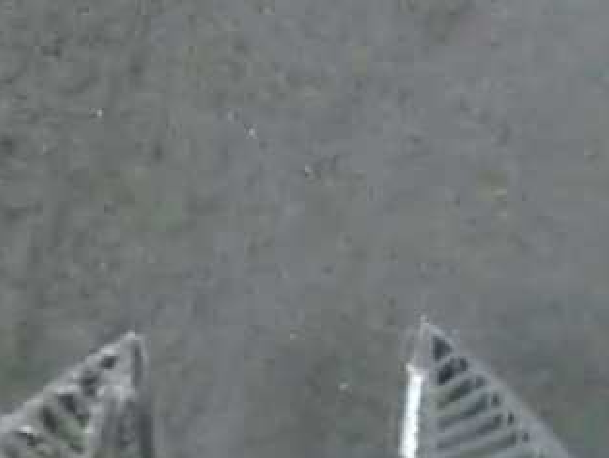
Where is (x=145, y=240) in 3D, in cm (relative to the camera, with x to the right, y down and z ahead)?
(-3.2, 0.2, 17.5)

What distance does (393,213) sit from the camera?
18.2 cm

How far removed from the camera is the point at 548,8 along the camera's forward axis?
202mm

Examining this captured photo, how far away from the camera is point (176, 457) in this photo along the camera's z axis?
0.162 m

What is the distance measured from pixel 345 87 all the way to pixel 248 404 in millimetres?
71

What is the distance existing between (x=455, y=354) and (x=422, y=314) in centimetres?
5.1

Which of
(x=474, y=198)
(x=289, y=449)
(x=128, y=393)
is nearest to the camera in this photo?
(x=128, y=393)

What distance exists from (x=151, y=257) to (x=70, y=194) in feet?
0.071

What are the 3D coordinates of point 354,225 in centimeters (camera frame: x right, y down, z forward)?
(1.0, -0.1, 18.0)

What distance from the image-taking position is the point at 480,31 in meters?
0.198

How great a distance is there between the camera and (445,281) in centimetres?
17.8

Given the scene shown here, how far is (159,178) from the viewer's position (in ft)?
0.588

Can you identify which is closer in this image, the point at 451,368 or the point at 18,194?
the point at 451,368

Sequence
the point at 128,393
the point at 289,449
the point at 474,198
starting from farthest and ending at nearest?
1. the point at 474,198
2. the point at 289,449
3. the point at 128,393

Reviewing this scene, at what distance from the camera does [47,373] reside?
164mm

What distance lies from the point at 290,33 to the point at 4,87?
0.206 ft

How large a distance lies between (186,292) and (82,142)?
0.039 meters

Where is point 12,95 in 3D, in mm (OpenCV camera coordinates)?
(-62, -28, 182)

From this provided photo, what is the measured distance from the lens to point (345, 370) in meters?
0.170

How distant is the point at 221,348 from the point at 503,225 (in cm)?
6.3

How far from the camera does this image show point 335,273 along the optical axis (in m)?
0.176

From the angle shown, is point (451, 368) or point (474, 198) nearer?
point (451, 368)
